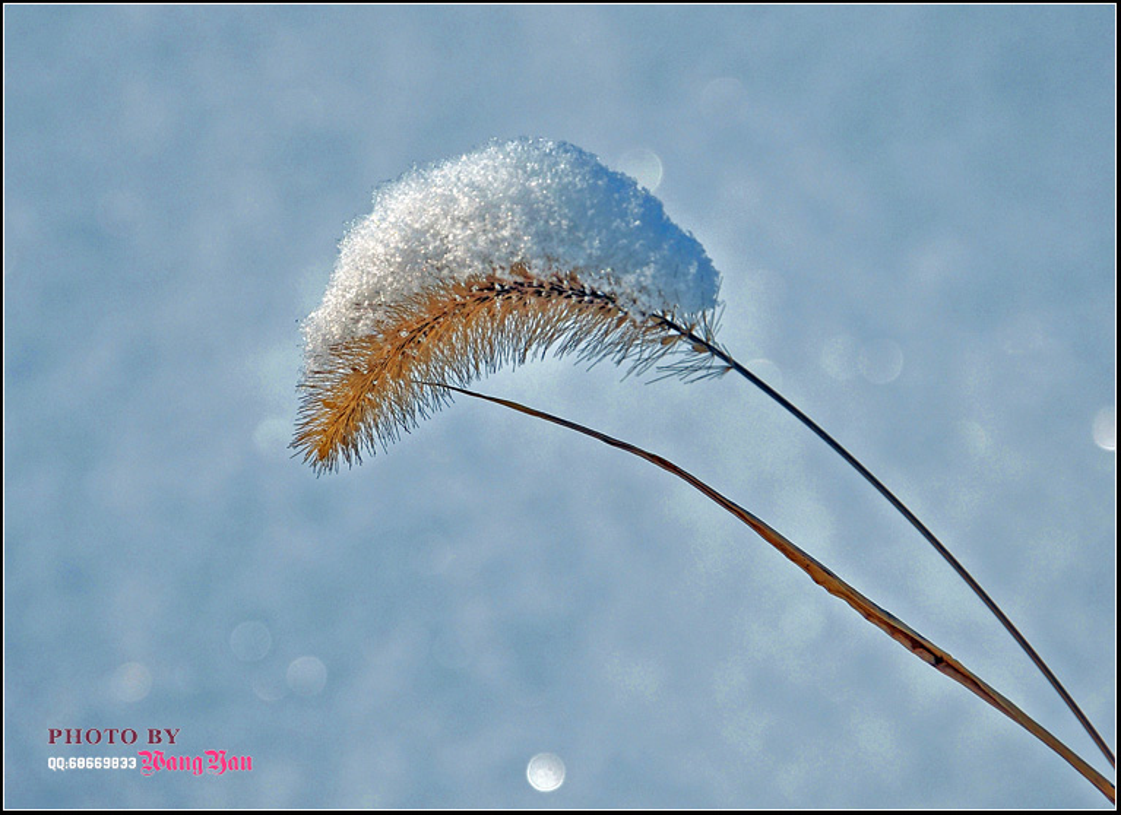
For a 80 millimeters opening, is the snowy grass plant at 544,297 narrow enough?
yep
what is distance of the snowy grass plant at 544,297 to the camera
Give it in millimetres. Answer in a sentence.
Measured from the camera, the snowy grass plant at 544,297 is 161 millimeters away.
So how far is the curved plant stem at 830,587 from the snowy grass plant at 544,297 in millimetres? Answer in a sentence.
As the crow flies, the curved plant stem at 830,587 to the snowy grass plant at 544,297 is 61 millimeters.
